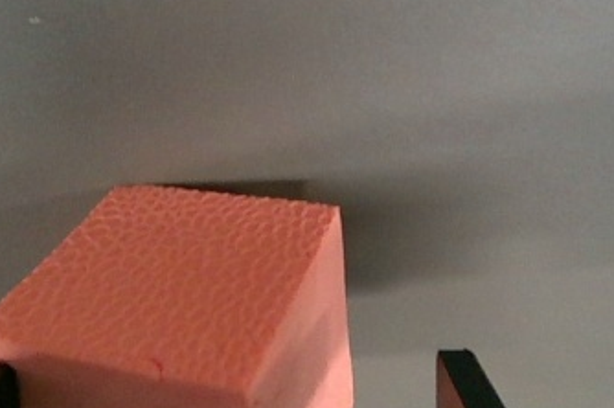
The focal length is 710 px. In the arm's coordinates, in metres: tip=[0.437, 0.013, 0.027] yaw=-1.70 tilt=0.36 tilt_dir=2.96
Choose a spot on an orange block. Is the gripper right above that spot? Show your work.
Orange block: at (179, 282)
Spot straight below the gripper: (229, 366)
Error right in the image ~ -0.009 m
Error up in the image ~ 0.025 m
Image right, in the arm's axes = (cos(yaw), sin(yaw)) = (cos(-1.70), sin(-1.70)) = (-0.129, -0.992)
Image up, in the arm's axes = (-sin(yaw), cos(yaw)) = (0.992, -0.129)
Move = error right * image right + error up * image up = -0.009 * (-0.129, -0.992) + 0.025 * (0.992, -0.129) = (0.026, 0.006) m
Goal = tip + move = (0.437, 0.013) + (0.026, 0.006) = (0.463, 0.019) m
Distance to move = sqrt(0.026**2 + 0.006**2) = 0.027 m
Lined up (within 0.02 m)? 0.027 >= 0.02, so no
